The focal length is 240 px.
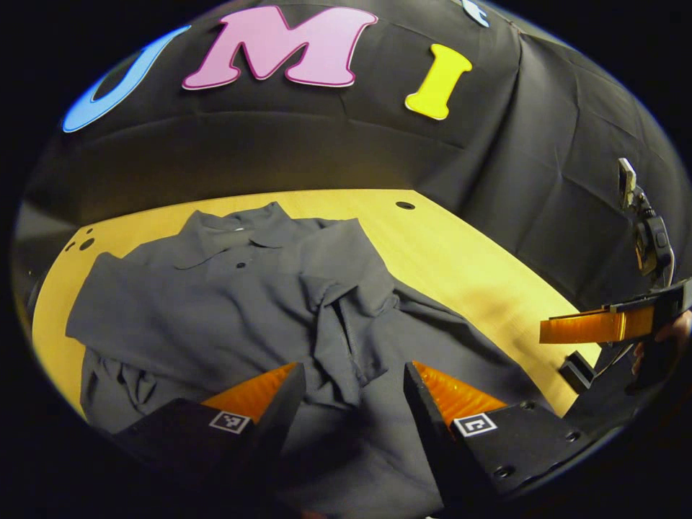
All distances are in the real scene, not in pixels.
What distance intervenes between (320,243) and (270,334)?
18.2cm

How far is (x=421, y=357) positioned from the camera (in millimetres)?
201

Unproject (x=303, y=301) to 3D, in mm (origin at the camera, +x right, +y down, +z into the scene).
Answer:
(-41, 46, 219)

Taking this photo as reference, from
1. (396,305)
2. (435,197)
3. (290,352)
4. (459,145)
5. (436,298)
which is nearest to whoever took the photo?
(290,352)

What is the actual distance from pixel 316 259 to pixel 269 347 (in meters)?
0.155

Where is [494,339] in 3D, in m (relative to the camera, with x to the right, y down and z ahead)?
(0.194, 0.118, 0.241)

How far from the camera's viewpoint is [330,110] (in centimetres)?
40.0

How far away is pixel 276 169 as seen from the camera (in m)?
0.495

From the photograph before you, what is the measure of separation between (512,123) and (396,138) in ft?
1.458

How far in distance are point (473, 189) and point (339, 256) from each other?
0.616m

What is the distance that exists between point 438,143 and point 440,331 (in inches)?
23.57

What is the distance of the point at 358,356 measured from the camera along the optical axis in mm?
180

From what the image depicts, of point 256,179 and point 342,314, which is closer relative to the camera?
point 342,314

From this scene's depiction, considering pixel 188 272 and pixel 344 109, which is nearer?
pixel 188 272

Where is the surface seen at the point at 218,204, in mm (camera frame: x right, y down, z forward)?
(-304, -149, 474)

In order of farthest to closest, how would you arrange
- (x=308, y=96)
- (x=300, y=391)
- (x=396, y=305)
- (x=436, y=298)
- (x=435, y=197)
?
(x=435, y=197) > (x=308, y=96) > (x=436, y=298) > (x=396, y=305) > (x=300, y=391)

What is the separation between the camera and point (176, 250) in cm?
30.4

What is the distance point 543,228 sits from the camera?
54.5cm

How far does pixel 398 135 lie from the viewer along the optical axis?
50.4 cm

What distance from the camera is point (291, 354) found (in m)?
0.172

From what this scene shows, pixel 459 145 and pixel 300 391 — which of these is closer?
pixel 300 391

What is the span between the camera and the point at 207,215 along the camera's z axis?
379mm

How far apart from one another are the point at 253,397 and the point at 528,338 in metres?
0.353
